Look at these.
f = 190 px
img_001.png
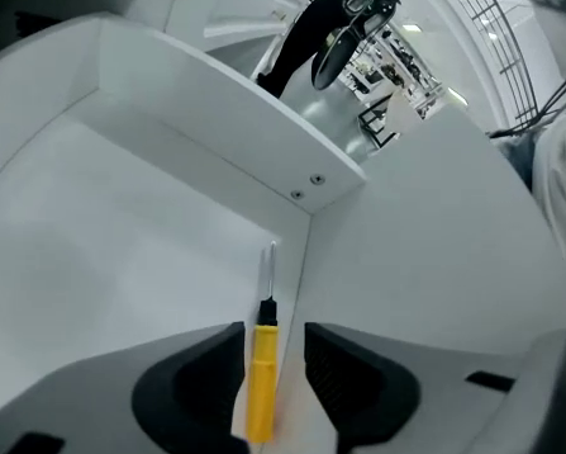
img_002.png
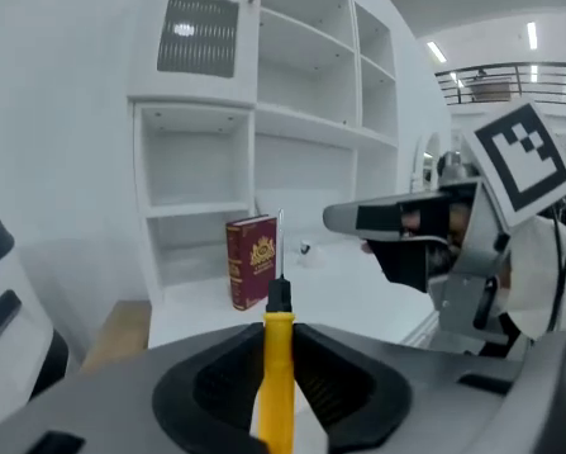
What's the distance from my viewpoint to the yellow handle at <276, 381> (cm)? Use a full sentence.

Measured from the camera, the yellow handle at <276, 381> is 9.6 cm away.

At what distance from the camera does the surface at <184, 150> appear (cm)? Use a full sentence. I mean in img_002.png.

The camera is separated from the surface at <184, 150> by 59.1 cm.

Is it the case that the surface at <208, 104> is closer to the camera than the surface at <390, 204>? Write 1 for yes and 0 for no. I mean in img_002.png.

0

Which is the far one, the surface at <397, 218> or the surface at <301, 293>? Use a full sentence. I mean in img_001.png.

For the surface at <397, 218> versus the surface at <301, 293>, the deeper object is the surface at <301, 293>.

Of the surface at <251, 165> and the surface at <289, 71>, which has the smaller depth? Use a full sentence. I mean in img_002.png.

Between the surface at <251, 165> and the surface at <289, 71>, the one closer to the camera is the surface at <251, 165>.

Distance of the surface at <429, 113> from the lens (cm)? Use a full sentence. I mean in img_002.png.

In camera coordinates, the surface at <429, 113> has a depth of 128.4 cm.

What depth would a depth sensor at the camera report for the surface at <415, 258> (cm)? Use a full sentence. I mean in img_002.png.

The surface at <415, 258> has a depth from the camera of 15.4 cm.

